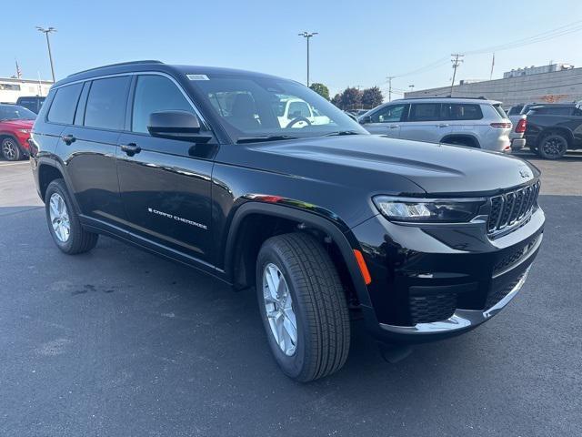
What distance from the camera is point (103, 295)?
3744 millimetres

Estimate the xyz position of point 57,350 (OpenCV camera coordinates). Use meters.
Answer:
(-1.62, 0.91, 2.89)

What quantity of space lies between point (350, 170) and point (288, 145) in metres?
0.73

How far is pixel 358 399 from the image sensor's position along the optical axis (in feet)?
7.80

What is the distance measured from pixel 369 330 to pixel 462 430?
685 mm

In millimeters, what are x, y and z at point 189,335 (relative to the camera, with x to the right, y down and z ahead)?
(-743, 857, 3055)

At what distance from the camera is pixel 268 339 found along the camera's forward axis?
273cm

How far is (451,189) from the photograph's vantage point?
2025 millimetres

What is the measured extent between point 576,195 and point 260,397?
25.4 feet

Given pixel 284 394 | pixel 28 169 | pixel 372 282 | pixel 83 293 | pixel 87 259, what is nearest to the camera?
pixel 372 282

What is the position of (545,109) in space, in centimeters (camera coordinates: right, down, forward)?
(808, -345, 1324)

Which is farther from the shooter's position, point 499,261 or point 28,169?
point 28,169

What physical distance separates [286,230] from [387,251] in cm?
87

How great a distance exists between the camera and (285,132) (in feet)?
10.1

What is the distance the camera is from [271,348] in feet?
8.84

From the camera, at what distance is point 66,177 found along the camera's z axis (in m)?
4.34

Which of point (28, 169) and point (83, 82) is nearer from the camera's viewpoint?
point (83, 82)

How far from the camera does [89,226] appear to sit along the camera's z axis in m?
4.23

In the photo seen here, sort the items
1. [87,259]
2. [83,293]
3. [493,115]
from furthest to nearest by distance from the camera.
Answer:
[493,115]
[87,259]
[83,293]

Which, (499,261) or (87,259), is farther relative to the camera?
(87,259)

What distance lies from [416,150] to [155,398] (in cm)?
220

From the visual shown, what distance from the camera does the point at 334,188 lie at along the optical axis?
2.15 meters

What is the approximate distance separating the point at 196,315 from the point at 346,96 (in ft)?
235
